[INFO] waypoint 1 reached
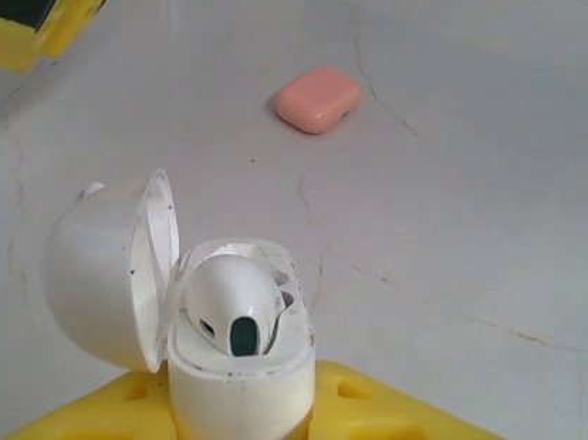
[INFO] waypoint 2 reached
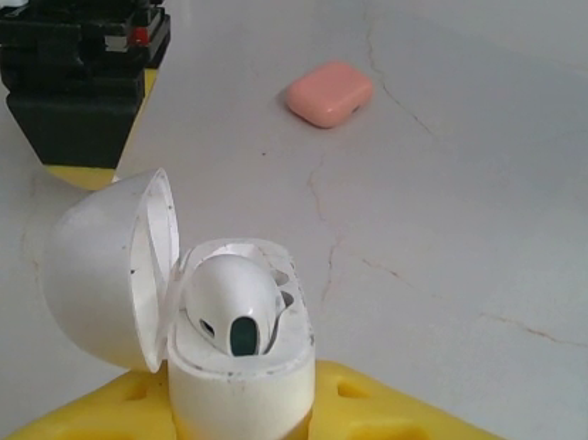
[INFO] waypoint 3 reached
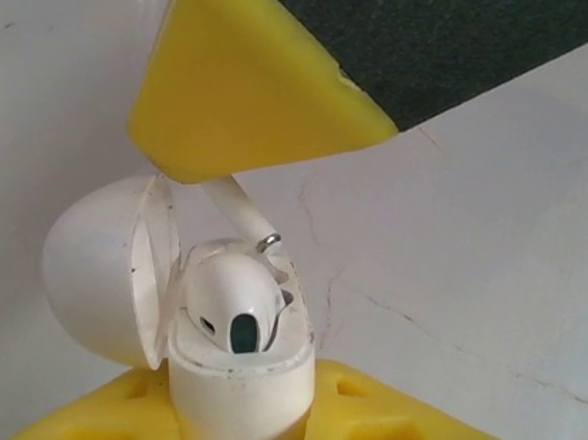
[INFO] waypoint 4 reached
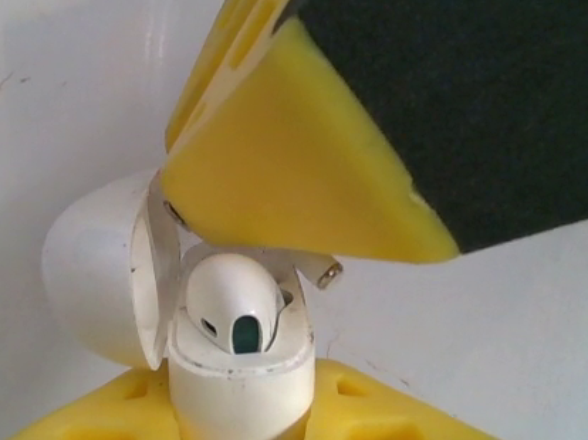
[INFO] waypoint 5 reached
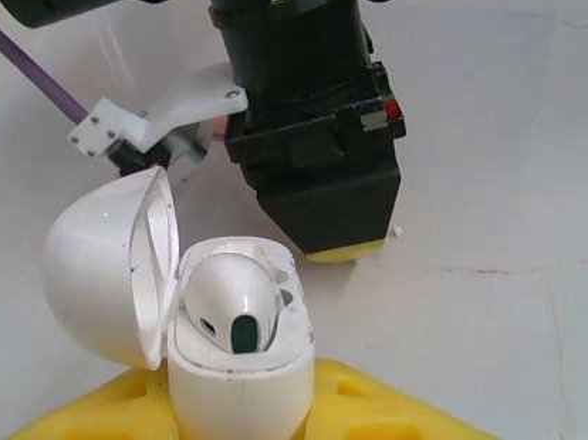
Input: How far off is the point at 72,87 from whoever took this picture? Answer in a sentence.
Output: That's 44 centimetres.
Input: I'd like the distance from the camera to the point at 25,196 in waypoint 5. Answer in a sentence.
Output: It's about 35 centimetres away.
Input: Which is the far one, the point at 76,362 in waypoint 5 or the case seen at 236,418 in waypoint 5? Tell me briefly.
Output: Probably the point at 76,362 in waypoint 5.
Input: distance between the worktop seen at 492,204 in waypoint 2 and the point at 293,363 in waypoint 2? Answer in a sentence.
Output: It comes to 31 centimetres.
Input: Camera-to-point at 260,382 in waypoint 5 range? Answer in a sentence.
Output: It's about 7 centimetres away.
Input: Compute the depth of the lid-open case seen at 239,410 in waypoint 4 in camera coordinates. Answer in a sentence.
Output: It's roughly 7 centimetres from the lens.
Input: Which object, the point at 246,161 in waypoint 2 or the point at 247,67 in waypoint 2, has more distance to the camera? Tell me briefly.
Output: The point at 247,67 in waypoint 2, I'd say.
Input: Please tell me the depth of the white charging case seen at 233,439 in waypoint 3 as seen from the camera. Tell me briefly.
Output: 7 centimetres.
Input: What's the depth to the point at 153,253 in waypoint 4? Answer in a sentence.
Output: I'd say 8 centimetres.
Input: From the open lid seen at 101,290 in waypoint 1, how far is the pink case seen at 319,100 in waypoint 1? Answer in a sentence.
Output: I get 32 centimetres.
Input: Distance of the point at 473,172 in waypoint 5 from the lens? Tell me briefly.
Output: 33 centimetres.
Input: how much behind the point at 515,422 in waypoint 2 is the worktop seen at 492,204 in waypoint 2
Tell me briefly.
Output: Close to 9 centimetres.
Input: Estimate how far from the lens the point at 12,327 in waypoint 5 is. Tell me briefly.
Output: Roughly 28 centimetres.
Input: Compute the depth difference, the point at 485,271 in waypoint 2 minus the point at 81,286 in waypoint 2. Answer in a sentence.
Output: It's 25 centimetres deeper.
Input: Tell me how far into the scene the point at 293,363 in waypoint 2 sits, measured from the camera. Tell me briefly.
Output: Roughly 7 centimetres from the viewpoint.
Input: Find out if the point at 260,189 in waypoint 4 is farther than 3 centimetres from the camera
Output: yes
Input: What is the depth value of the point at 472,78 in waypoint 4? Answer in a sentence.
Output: That's 6 centimetres.
